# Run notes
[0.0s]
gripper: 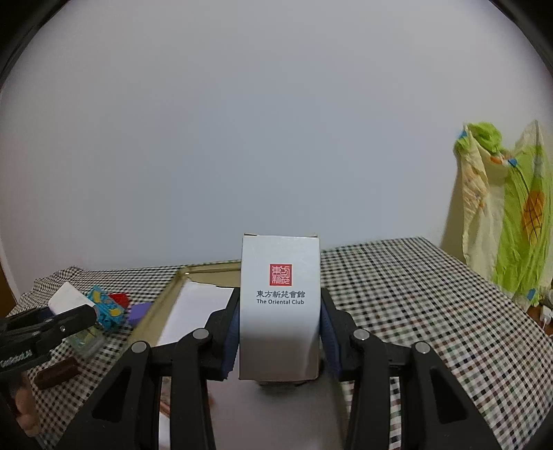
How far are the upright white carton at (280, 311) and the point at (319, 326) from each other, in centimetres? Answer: approximately 2.1 cm
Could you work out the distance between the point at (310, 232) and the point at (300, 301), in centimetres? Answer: approximately 35.4 cm
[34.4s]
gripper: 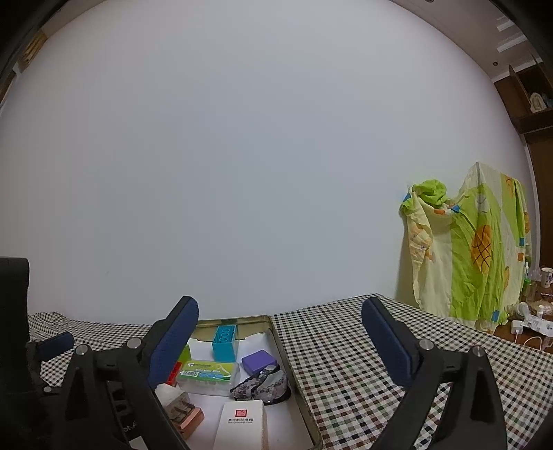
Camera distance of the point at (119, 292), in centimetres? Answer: approximately 40.5 cm
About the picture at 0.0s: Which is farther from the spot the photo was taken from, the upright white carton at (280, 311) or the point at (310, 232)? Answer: the point at (310, 232)
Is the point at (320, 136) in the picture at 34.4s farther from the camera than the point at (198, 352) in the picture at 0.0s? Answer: yes
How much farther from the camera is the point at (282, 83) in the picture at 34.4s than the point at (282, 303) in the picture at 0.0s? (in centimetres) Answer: 31.7 cm
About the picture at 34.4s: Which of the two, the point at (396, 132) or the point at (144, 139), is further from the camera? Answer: the point at (396, 132)
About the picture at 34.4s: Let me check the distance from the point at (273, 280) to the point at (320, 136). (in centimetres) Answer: approximately 34.2 cm
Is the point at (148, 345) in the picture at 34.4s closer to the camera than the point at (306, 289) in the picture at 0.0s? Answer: yes
